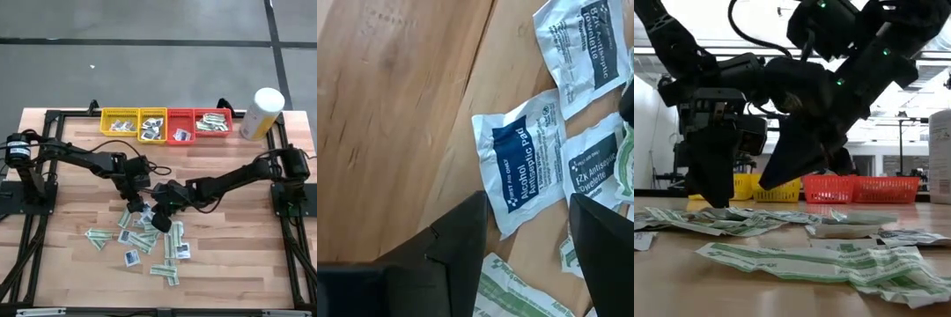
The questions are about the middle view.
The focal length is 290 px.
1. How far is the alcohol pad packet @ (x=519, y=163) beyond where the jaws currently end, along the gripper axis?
Close to 0.5 cm.
